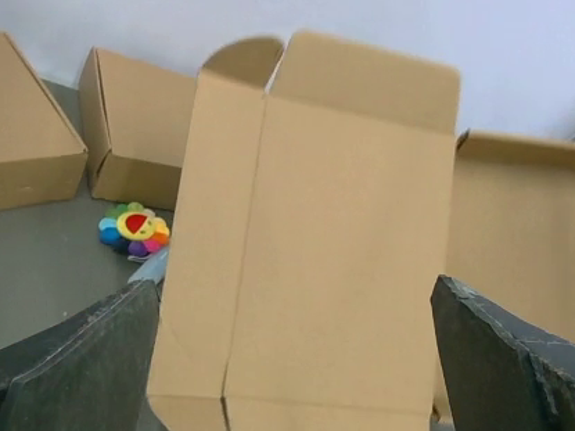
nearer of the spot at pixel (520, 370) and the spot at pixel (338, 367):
the spot at pixel (520, 370)
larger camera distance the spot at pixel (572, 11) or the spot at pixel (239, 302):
the spot at pixel (572, 11)
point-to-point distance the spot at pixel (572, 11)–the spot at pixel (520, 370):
85.5 centimeters
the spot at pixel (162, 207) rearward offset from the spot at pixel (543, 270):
11.7 centimeters
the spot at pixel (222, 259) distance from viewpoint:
37.9 centimeters
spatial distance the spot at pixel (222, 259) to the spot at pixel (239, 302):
3.2 centimeters
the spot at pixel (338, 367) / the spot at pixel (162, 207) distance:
30.6 centimeters
